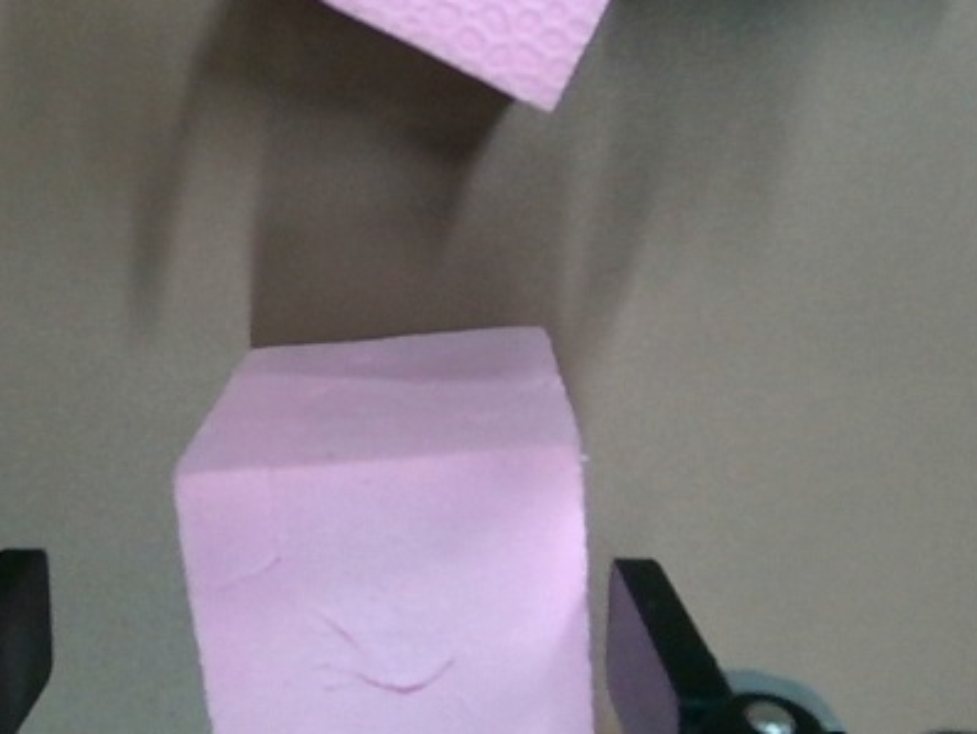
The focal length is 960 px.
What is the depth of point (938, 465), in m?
0.202
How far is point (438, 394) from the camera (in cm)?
16.8
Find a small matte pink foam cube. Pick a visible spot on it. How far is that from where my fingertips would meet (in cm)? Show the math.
Where the fingertips would meet: at (330, 608), depth ≈ 16.4 cm
Small matte pink foam cube: at (379, 494), depth ≈ 14.5 cm
Ahead = object depth − fingertip depth = 14.5 − 16.4 = -1.9 cm
Right of the fingertips ≈ 0.9 cm
Down from the fingertips ≈ -2.5 cm
Distance = √(ahead² + right² + down²) = √((-1.9)² + 0.9² + (-2.5)²) = 3.3 cm
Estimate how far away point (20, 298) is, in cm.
20.4
